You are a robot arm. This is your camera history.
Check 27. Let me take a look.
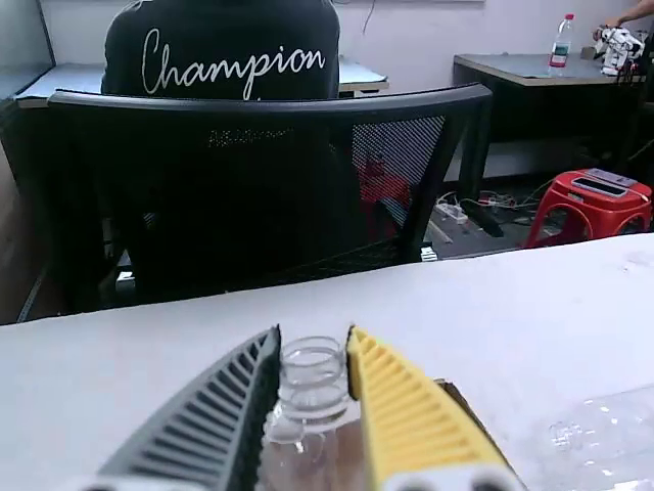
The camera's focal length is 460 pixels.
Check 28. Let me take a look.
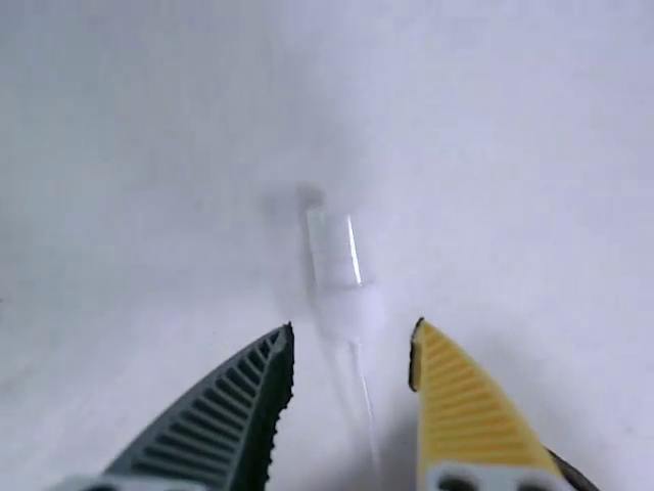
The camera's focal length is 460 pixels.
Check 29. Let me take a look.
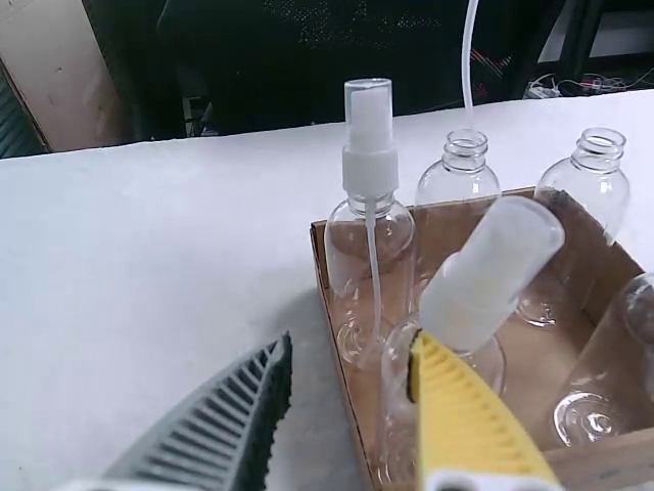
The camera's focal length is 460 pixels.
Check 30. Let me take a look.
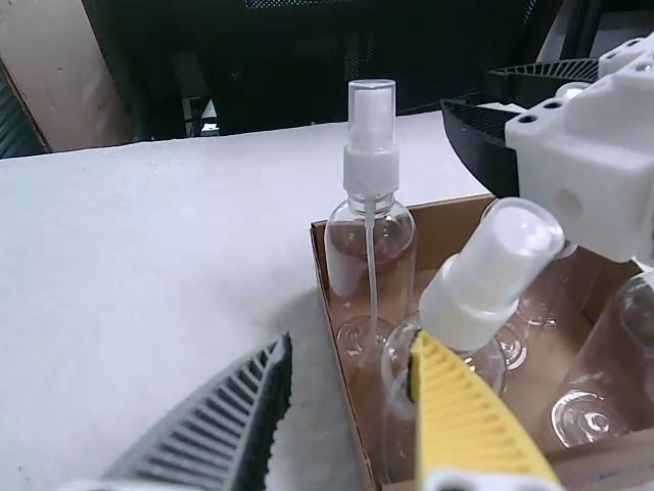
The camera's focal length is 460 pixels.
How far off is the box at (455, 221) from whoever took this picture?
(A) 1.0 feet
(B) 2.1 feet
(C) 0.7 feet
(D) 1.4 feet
A
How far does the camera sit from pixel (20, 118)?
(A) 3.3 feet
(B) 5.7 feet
A
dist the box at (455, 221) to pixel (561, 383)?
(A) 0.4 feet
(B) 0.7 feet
A
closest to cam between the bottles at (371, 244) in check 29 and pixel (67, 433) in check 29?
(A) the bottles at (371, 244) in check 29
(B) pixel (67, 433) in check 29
A
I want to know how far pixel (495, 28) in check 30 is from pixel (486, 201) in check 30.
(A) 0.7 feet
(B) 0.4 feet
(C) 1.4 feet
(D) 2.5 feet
C
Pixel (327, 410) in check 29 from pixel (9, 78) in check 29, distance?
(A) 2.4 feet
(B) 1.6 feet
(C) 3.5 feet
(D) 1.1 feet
C
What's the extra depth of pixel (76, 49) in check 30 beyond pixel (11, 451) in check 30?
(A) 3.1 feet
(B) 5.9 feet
A
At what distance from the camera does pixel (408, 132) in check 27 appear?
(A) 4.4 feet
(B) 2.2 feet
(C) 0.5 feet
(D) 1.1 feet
B
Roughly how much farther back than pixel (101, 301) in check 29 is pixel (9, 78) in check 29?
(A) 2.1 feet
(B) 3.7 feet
A
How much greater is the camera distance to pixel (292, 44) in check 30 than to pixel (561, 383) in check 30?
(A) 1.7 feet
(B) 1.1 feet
B
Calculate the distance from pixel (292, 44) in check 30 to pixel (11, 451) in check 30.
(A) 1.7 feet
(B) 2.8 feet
A
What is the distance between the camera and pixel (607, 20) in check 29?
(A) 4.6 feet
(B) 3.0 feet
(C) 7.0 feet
C
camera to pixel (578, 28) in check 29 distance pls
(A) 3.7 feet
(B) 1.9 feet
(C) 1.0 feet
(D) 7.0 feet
D
